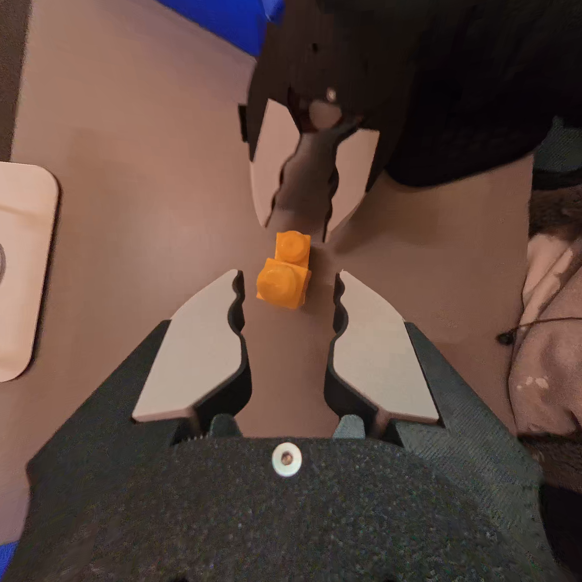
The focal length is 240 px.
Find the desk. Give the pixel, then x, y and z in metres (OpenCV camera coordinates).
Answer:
(142, 188), at (-0.160, -0.110, 0.263)

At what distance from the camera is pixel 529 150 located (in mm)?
257

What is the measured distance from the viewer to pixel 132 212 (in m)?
0.261

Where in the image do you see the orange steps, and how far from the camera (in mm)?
(285, 272), 158 mm

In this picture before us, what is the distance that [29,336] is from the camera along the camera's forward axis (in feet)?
0.817

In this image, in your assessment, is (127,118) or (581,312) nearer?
(581,312)

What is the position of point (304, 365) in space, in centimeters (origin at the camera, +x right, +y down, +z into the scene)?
(1.4, 7.7, 25.4)

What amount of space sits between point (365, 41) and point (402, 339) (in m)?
0.161

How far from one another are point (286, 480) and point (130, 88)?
15.03 inches

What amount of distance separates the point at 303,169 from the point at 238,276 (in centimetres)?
19.7

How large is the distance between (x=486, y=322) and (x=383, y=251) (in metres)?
0.130

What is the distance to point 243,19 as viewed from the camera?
230mm

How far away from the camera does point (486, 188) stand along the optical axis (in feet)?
0.865

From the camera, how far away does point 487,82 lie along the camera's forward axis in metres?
0.226

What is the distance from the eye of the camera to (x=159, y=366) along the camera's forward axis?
0.072 metres

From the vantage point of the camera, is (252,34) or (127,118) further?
(127,118)

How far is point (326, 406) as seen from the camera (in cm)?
25.1

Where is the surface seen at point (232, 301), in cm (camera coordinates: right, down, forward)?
(-2.4, 0.4, 9.9)

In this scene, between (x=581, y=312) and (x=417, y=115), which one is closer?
(x=581, y=312)
